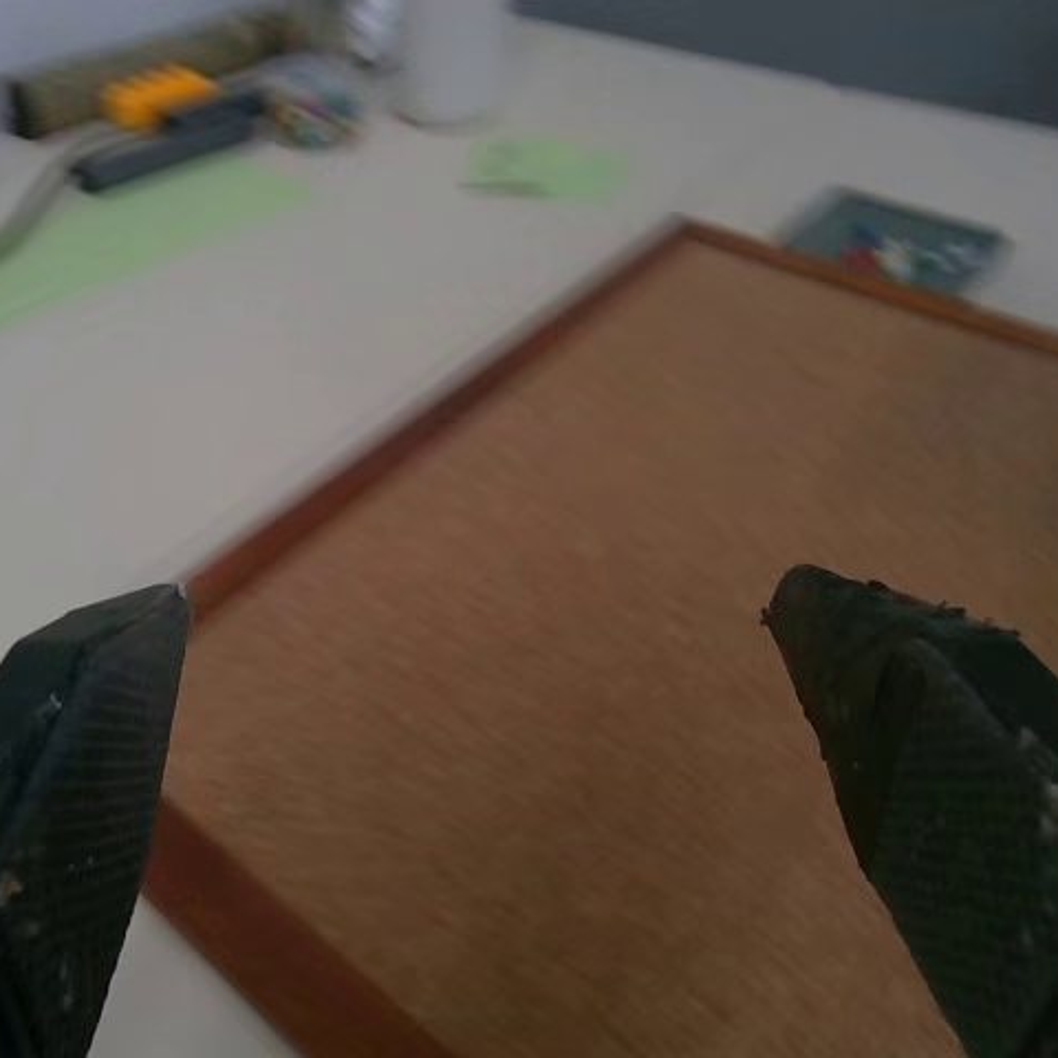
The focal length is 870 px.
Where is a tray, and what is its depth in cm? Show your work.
Location: (900, 236)
Opposite edges: (803, 216), (989, 268)
Size in the image = sqrt((989 - 803)^2 + (268 - 216)^2) = 193 px
Physical size ≈ 10.1 cm
Depth = focal length * physical size / size in the image = 870 * 10.1 / 193 = 45.5 cm
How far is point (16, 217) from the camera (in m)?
0.502
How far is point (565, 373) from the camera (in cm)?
36.6
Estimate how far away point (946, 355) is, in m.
0.378
